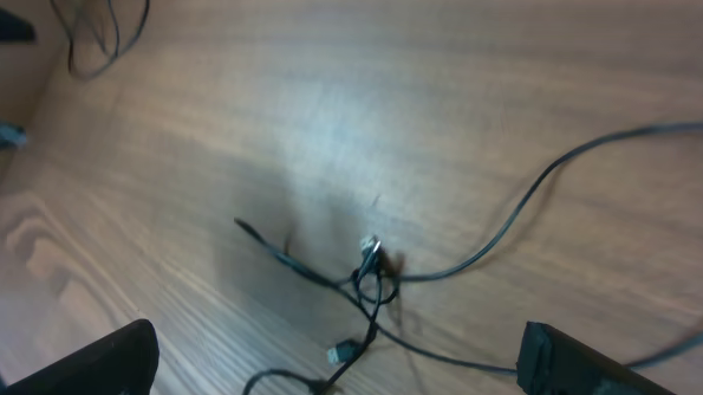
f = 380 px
depth check: the point at (355, 394) beyond the point at (234, 98)? Answer yes or no.
Answer:
No.
depth check: the silver-tipped plug located at (369, 245) beyond the point at (262, 241)? Answer yes or no.
Answer:
No.
depth check: the point at (312, 188) beyond the point at (664, 111)? Answer yes or no.
Answer:
Yes.
depth check: the point at (285, 205) beyond the point at (474, 153)? Answer yes or no.
Answer:
Yes.
The silver-tipped plug located at (369, 245) is how far from the point at (262, 241), in centimetres? A rough figure will do. Just the number.
Answer:
11
Between the point at (312, 188) and the point at (664, 111), what's the distance, in centimetres? A rough figure will do. Just the number.
Answer:
27
Tell me how far it is between the point at (474, 153) and the point at (234, 98). Answer in centimetres. A rough figure will do. Just the number.
Answer:
29
